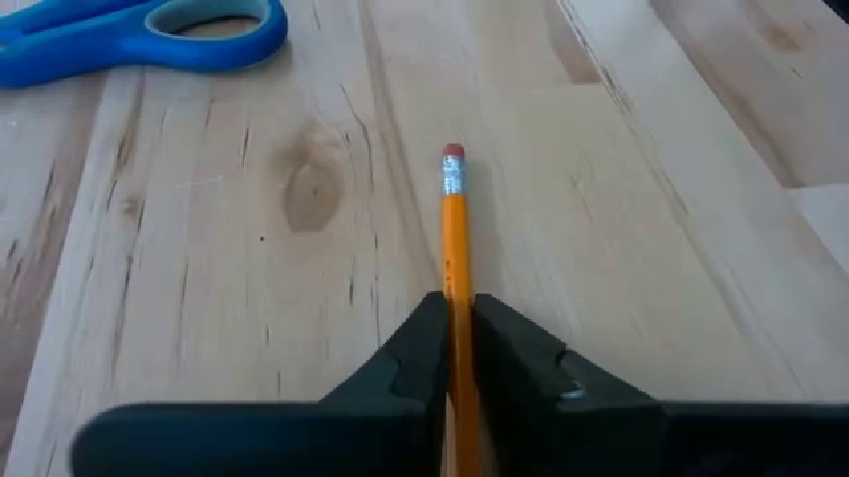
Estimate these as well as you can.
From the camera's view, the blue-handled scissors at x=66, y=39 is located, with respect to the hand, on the left.
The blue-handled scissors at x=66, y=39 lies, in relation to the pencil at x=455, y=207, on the left side of it in the image.
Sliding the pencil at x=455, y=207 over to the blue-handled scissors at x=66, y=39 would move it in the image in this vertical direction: up.
